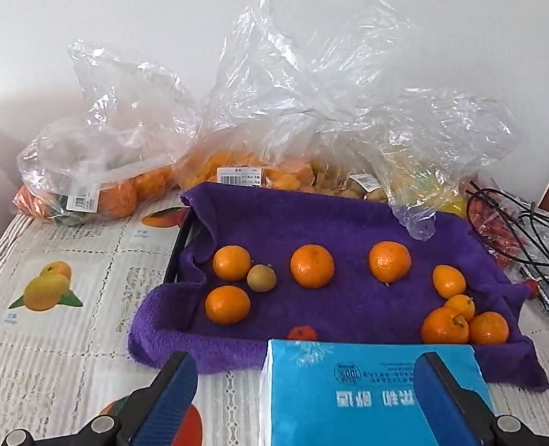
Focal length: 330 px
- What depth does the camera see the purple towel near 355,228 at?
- 38.7 centimetres
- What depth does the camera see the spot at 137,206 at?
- 38.4 centimetres
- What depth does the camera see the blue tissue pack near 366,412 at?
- 15.8 centimetres
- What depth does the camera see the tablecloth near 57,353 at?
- 22.0 centimetres
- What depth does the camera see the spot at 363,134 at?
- 34.2 centimetres
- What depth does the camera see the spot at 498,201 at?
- 41.6 centimetres
